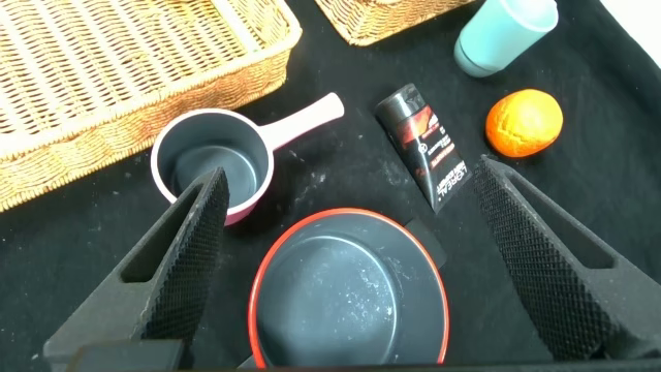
Taking depth into account, the spot at pixel (610, 217) and the spot at pixel (254, 73) are 47 cm apart.
The z-distance from the camera to the spot at pixel (610, 217) is 43 cm.
Measured point to point, the spot at pixel (84, 80) and the spot at pixel (426, 247) are 32 cm apart.
